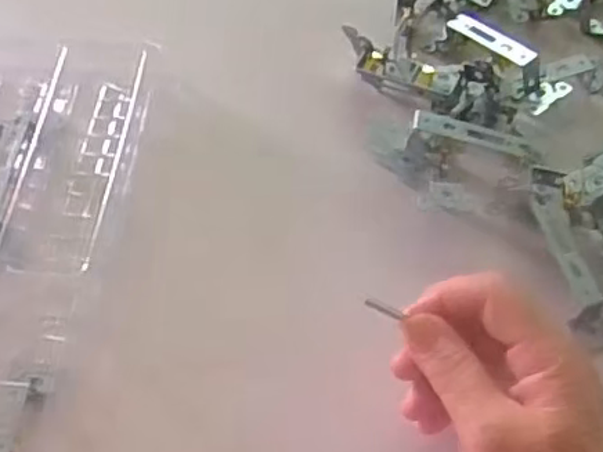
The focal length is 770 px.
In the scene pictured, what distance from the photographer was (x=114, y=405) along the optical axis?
0.41 metres

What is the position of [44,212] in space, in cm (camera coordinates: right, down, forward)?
(-15.2, -0.8, 47.2)

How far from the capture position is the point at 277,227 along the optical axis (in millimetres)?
464

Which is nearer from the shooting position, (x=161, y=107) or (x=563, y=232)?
(x=563, y=232)

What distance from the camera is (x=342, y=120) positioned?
1.639 feet

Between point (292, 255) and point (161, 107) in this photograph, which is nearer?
point (292, 255)

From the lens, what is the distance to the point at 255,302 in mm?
434

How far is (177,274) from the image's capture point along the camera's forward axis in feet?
1.47

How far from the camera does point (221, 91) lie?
20.78 inches

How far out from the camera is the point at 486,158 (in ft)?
1.53

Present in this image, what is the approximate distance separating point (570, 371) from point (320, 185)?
0.20 metres

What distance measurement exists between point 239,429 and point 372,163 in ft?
0.58

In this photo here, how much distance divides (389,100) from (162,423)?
24.0 cm

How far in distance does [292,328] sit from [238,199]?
9.9 cm

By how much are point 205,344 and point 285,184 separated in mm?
116

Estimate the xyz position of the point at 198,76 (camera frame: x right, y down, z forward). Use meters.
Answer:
(-0.070, -0.102, 0.534)

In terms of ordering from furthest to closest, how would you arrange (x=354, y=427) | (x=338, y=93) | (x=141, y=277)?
(x=338, y=93) > (x=141, y=277) > (x=354, y=427)

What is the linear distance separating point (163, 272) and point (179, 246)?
0.062 feet

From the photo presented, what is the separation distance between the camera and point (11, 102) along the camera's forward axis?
518 mm

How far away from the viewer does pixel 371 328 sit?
407 mm

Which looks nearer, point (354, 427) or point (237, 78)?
point (354, 427)

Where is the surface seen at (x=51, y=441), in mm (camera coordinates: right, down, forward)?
(-124, 108, 398)

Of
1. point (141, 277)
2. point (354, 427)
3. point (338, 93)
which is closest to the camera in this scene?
point (354, 427)
